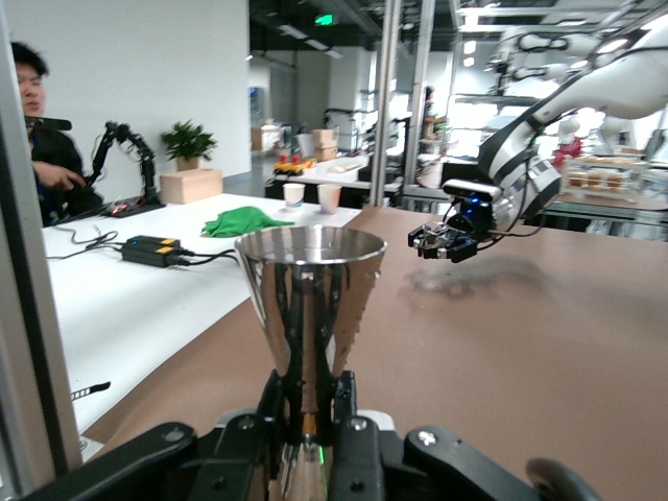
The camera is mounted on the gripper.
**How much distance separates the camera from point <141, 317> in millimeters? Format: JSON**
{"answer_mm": 602}

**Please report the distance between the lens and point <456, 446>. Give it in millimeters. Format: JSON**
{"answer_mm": 108}

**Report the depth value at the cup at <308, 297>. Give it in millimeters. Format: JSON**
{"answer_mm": 110}

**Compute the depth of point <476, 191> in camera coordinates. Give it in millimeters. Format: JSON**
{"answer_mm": 764}

